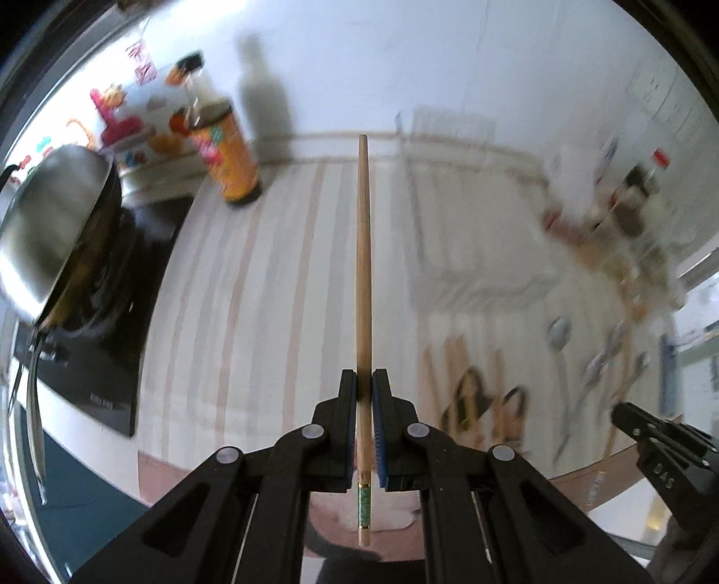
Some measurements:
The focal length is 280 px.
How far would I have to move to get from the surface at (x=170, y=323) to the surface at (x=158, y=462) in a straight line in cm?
19.2
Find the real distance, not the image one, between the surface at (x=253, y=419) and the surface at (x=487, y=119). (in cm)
51.4
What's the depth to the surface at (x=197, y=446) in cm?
25.4
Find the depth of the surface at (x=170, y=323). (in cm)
31.0
